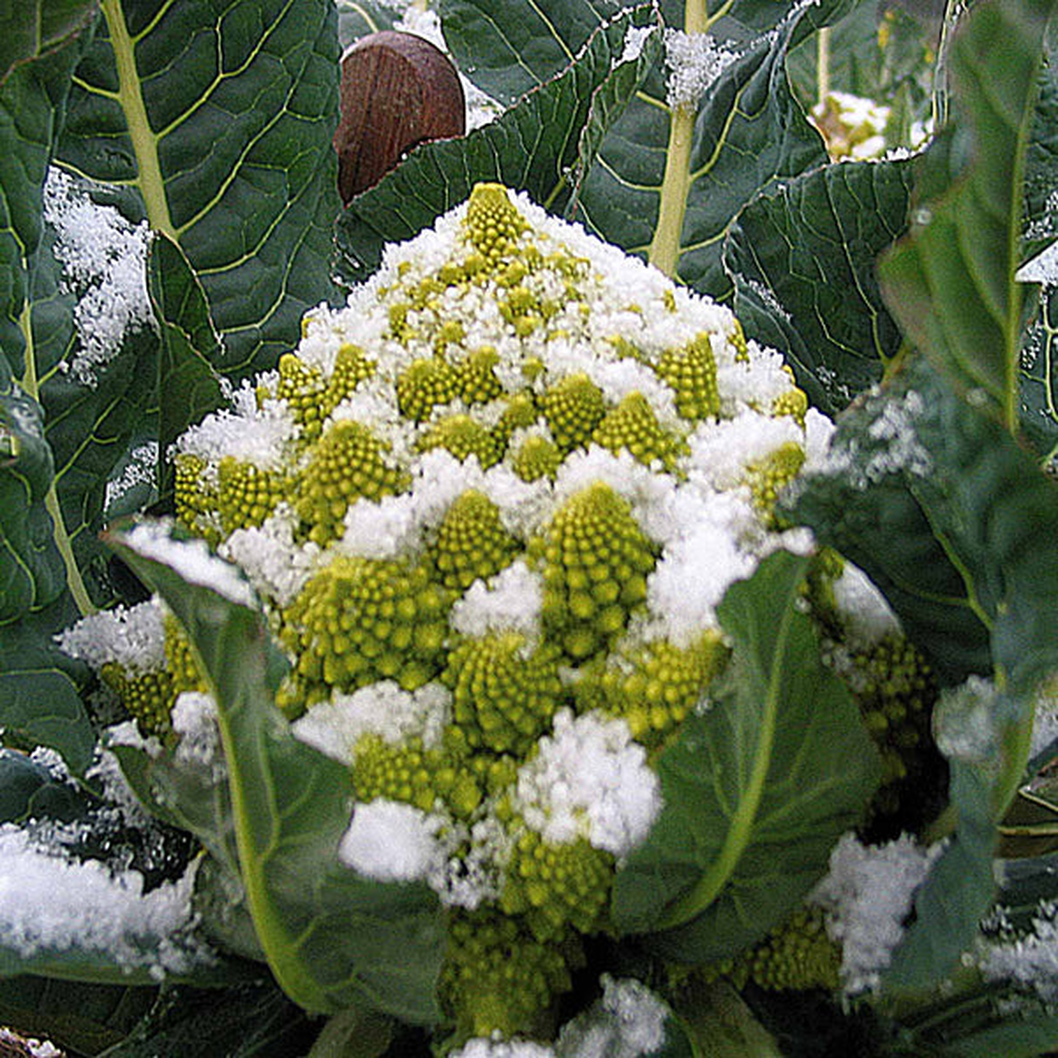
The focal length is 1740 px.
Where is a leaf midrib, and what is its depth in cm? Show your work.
Pixel: (745, 803)
Endpoints: (674, 926), (790, 609)
Span in pixels = sqrt((790 - 674)^2 + (926 - 609)^2) = 338 px
True span: about 6.4 cm
Distance = focal length * true span / span in pixels = 1740 * 6.4 / 338 = 32.9 cm
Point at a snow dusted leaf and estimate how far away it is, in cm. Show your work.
Pixel: (291, 812)
Endpoints: (157, 529), (387, 1013)
Span in pixels = sqrt((387 - 157)^2 + (1013 - 529)^2) = 536 px
True span: about 9.8 cm
Distance = focal length * true span / span in pixels = 1740 * 9.8 / 536 = 31.8 cm
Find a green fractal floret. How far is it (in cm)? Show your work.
Pixel: (593, 570)
Endpoints: (581, 658), (603, 485)
Span in pixels = sqrt((603 - 581)^2 + (658 - 485)^2) = 174 px
True span: about 3.6 cm
Distance = focal length * true span / span in pixels = 1740 * 3.6 / 174 = 36.0 cm
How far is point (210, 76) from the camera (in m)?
0.469
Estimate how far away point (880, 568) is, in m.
0.331
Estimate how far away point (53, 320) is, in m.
0.418
